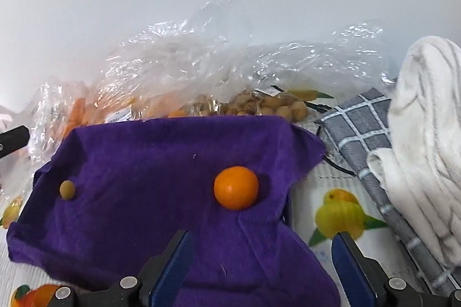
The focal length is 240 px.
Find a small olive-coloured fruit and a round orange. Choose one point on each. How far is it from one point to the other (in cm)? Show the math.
Small olive-coloured fruit: at (68, 189), depth ≈ 23.6 cm
Round orange: at (236, 185), depth ≈ 21.4 cm
Gap in the image plane ≈ 22.5 cm
Depth gap = 23.6 − 21.4 = 2.2 cm
Distance = √(gap in the image plane² + depth gap²) = √(22.5² + 2.2²) = 22.6 cm
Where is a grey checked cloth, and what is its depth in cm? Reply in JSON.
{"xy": [356, 127], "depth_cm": 25.9}
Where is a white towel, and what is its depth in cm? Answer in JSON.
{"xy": [458, 198], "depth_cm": 15.7}
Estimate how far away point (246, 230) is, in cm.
21.5
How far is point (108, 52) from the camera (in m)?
0.32
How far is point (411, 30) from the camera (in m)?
0.31
